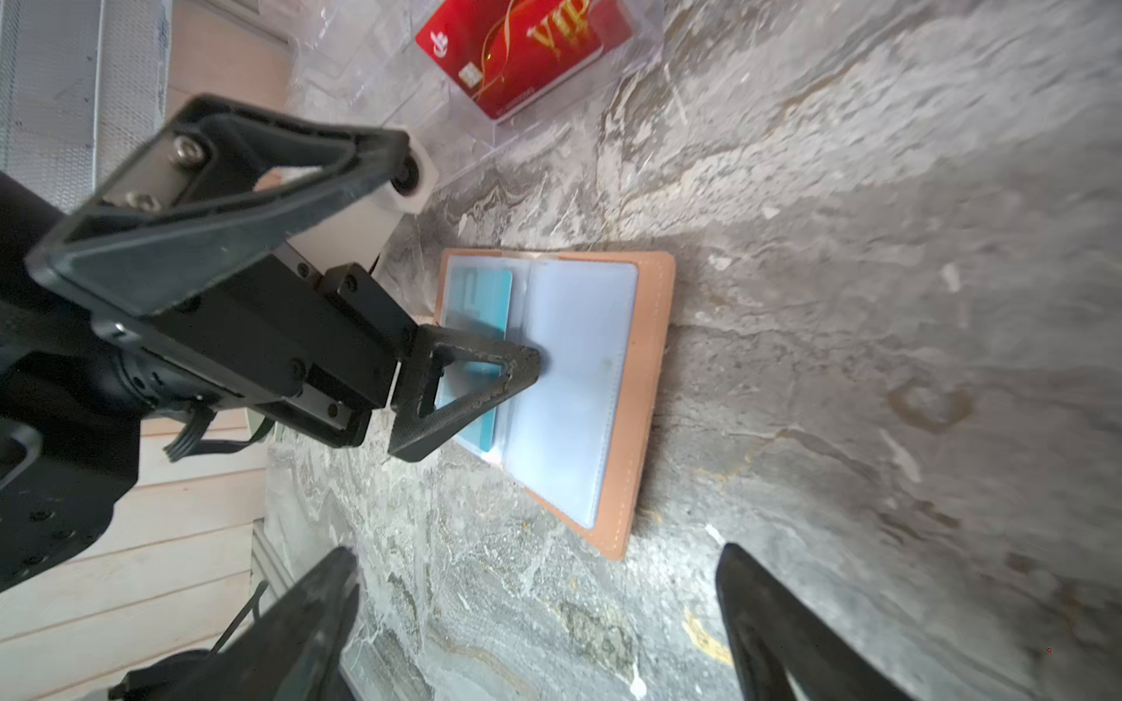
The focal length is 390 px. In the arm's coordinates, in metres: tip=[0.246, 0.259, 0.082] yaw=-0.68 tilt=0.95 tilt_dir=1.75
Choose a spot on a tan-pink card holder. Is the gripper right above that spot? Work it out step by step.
Tan-pink card holder: at (653, 376)
Going straight down, the gripper lands at: (667, 506)
Error right in the picture ~ 0.001 m
Error up in the picture ~ 0.043 m
Picture right, in the arm's axes = (cos(yaw), sin(yaw)) = (cos(-0.68), sin(-0.68)) = (0.778, -0.629)
Picture up, in the arm's axes = (-sin(yaw), cos(yaw)) = (0.629, 0.778)
Move = error right * picture right + error up * picture up = 0.001 * (0.778, -0.629) + 0.043 * (0.629, 0.778) = (0.028, 0.033) m
Target = tip + move = (0.246, 0.259) + (0.028, 0.033) = (0.274, 0.292) m
Length of the move = sqrt(0.028**2 + 0.033**2) = 0.043 m
Lined up (within 0.02 m)? 0.043 >= 0.02, so no
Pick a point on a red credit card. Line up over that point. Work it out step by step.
Red credit card: at (528, 54)
Going straight down, the gripper lands at: (667, 506)
Error right in the picture ~ -0.048 m
Error up in the picture ~ 0.179 m
Picture right, in the arm's axes = (cos(yaw), sin(yaw)) = (cos(-0.68), sin(-0.68)) = (0.778, -0.629)
Picture up, in the arm's axes = (-sin(yaw), cos(yaw)) = (0.629, 0.778)
Move = error right * picture right + error up * picture up = -0.048 * (0.778, -0.629) + 0.179 * (0.629, 0.778) = (0.075, 0.169) m
Target = tip + move = (0.246, 0.259) + (0.075, 0.169) = (0.321, 0.428) m
Length of the move = sqrt(0.075**2 + 0.169**2) = 0.185 m
Lined up before the move (within 0.02 m)? 0.185 >= 0.02, so no
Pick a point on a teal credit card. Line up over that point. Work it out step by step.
Teal credit card: at (483, 285)
Going straight down, the gripper lands at: (667, 506)
Error right in the picture ~ -0.093 m
Error up in the picture ~ 0.089 m
Picture right, in the arm's axes = (cos(yaw), sin(yaw)) = (cos(-0.68), sin(-0.68)) = (0.778, -0.629)
Picture up, in the arm's axes = (-sin(yaw), cos(yaw)) = (0.629, 0.778)
Move = error right * picture right + error up * picture up = -0.093 * (0.778, -0.629) + 0.089 * (0.629, 0.778) = (-0.016, 0.128) m
Target = tip + move = (0.246, 0.259) + (-0.016, 0.128) = (0.230, 0.387) m
Length of the move = sqrt((-0.016)**2 + 0.128**2) = 0.129 m
Lined up before the move (within 0.02 m)? 0.129 >= 0.02, so no
